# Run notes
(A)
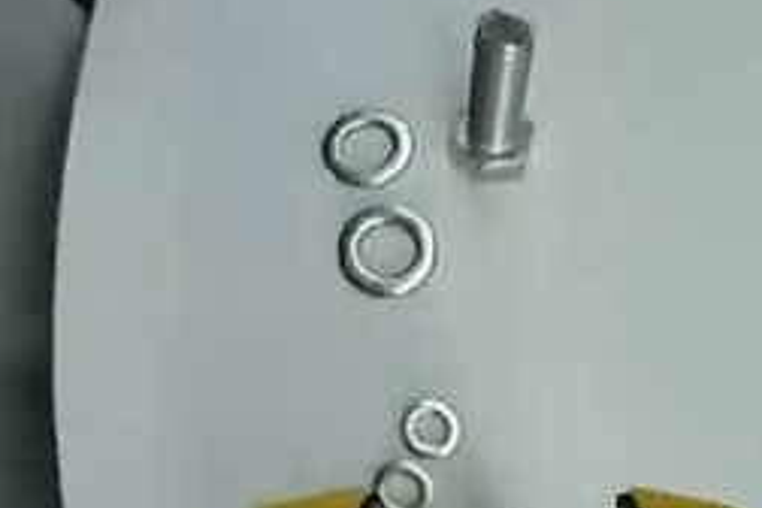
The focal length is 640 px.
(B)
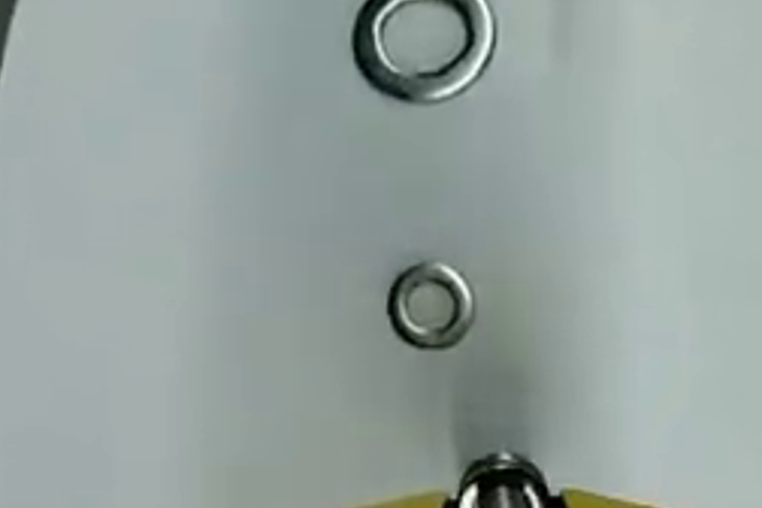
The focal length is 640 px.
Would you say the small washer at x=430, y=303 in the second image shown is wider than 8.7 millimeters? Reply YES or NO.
YES.
